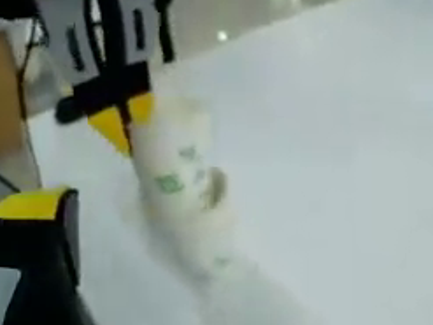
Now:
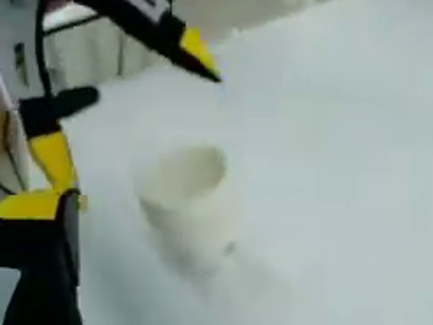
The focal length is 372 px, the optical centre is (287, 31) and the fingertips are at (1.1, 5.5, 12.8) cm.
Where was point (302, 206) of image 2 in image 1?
[298, 206]
